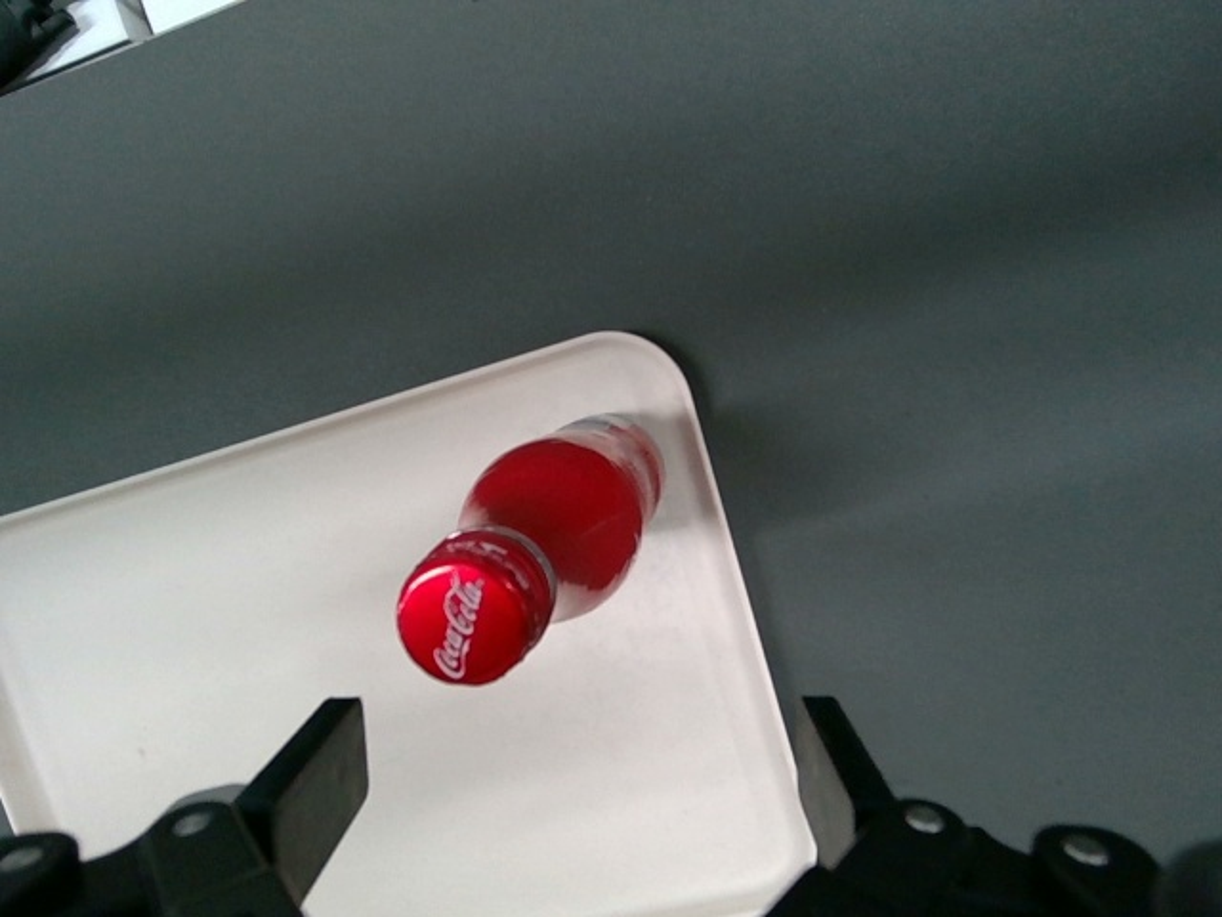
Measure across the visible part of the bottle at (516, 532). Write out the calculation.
Real size: about 4.7 cm
Endpoints: (472, 487), (593, 609)
Size in pixels = sqrt((593 - 472)^2 + (609 - 487)^2) = 172 px
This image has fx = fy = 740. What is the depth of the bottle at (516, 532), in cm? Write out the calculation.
Depth = focal length * real size / size in pixels = 740 * 4.7 / 172 = 20.2 cm
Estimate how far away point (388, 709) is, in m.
0.339
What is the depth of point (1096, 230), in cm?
28.4
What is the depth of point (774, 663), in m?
0.318
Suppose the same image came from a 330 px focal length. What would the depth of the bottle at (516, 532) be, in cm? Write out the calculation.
Depth = focal length * real size / size in pixels = 330 * 4.7 / 172 = 9.0 cm
